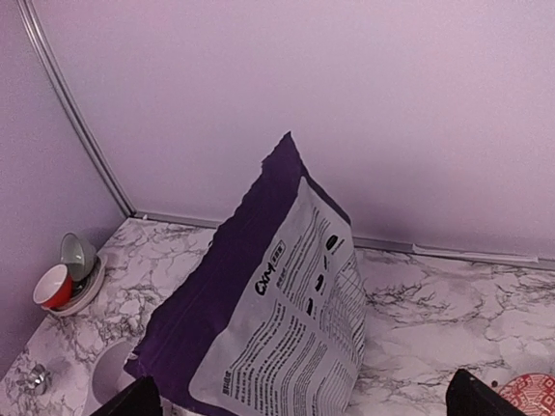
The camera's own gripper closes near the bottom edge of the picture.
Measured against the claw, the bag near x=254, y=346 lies left.
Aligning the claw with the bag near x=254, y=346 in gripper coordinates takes 3.4cm to the left and 9.2cm down.
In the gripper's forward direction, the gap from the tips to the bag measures 11.0cm.
